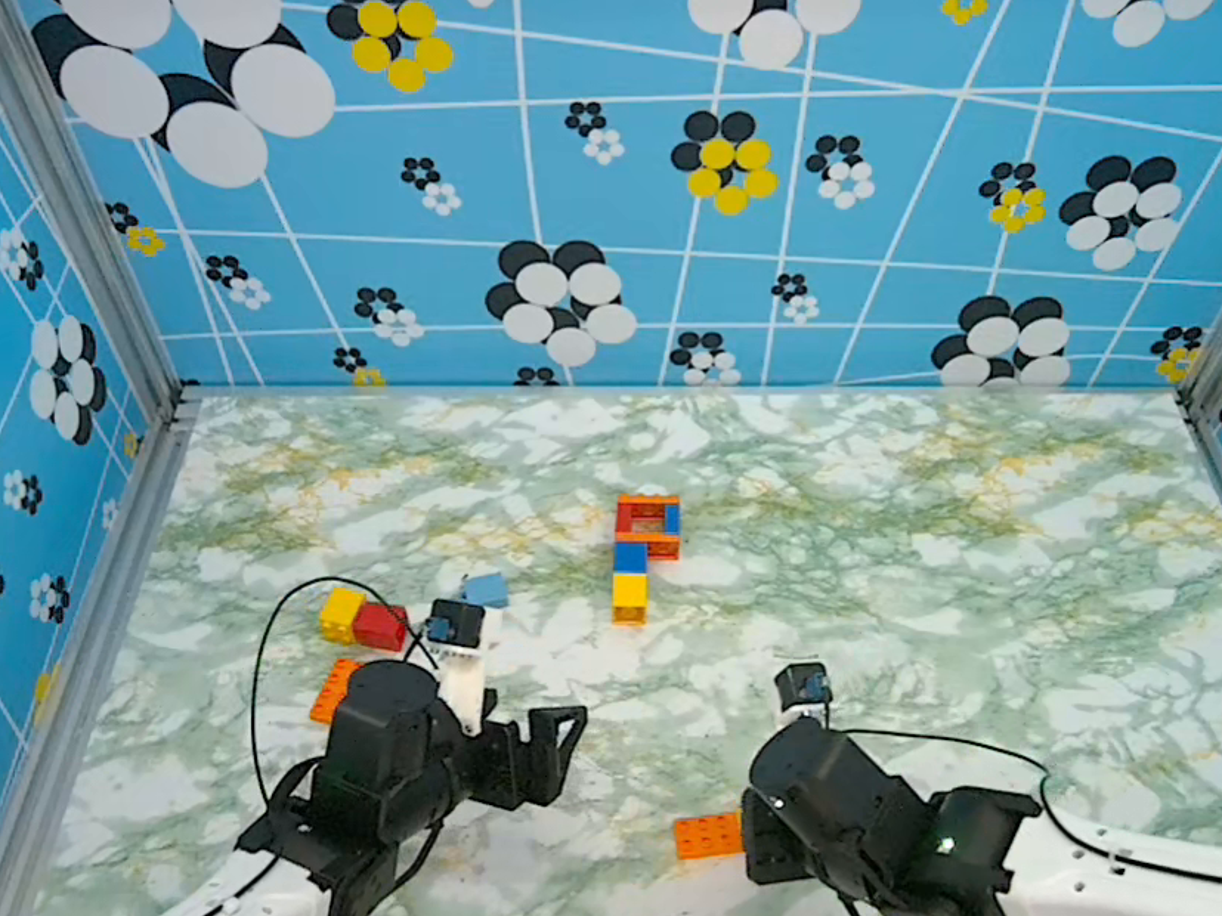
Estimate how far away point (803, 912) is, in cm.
86.8
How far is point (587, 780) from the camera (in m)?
0.934
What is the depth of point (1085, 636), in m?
1.027
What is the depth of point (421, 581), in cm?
106.9
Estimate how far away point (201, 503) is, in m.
1.128
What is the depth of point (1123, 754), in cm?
94.7
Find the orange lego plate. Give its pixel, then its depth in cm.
(650, 520), 110.4 cm
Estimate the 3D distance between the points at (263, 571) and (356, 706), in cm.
46.4
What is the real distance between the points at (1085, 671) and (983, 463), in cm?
25.5
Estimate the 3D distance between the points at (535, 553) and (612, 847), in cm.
30.9
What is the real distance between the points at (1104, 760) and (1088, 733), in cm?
2.6
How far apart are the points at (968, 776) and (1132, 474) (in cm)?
41.3
